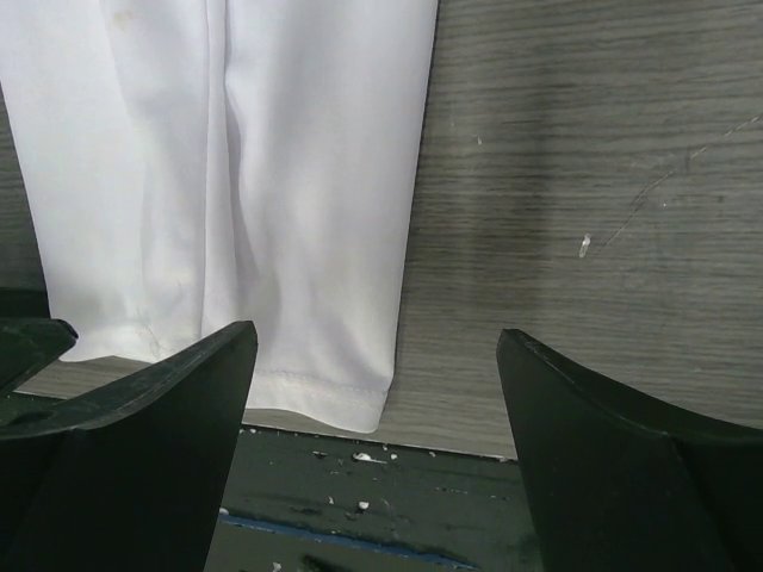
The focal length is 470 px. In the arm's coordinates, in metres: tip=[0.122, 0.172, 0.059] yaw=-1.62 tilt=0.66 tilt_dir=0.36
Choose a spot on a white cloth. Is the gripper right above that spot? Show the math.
White cloth: at (218, 149)
Where the gripper would land: (410, 298)
Offset right in the image ≈ -0.084 m
Offset up in the image ≈ 0.059 m
Image right, in the arm's axes = (cos(yaw), sin(yaw)) = (cos(-1.62), sin(-1.62)) = (-0.049, -0.999)
Image up, in the arm's axes = (-sin(yaw), cos(yaw)) = (0.999, -0.049)
Move = offset right × image right + offset up × image up = -0.084 × (-0.049, -0.999) + 0.059 × (0.999, -0.049) = (0.063, 0.081) m
Target = tip + move = (0.122, 0.172) + (0.063, 0.081) = (0.185, 0.253) m
Length of the move = √(0.063² + 0.081²) = 0.103 m
Lined up (within 0.02 m)? 0.103 ≥ 0.02, so no
